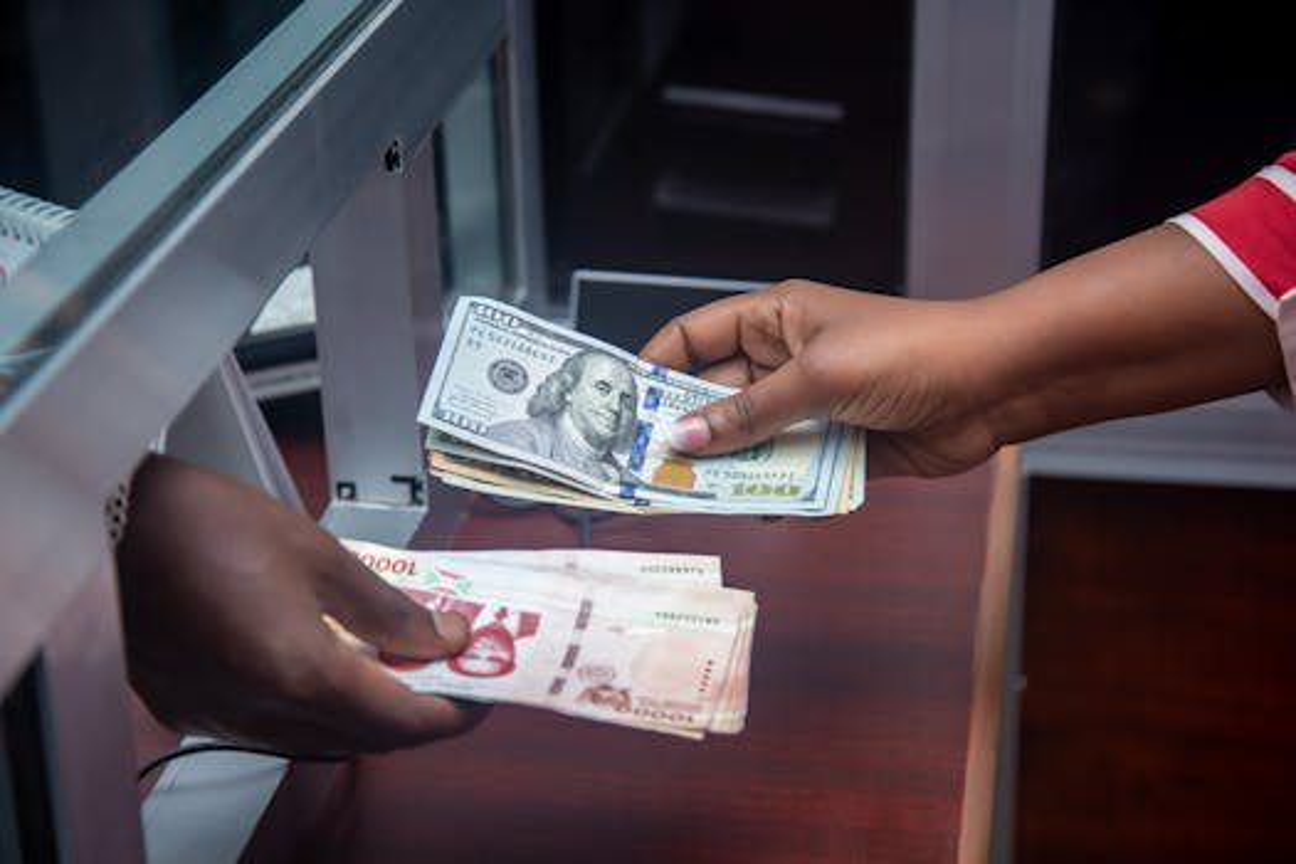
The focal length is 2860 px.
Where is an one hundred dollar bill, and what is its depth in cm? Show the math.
Position in the image: (610, 425)
Edges: (433, 376), (862, 494)
Span in the image = √((862 - 433)² + (494 - 376)²) = 445 px
Real span ≈ 15.0 cm
Depth = focal length · real span / span in the image = 2860 · 15.0 / 445 = 96.4 cm
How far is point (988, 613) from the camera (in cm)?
99.1
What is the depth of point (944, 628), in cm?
98.8
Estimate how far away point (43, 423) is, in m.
0.67
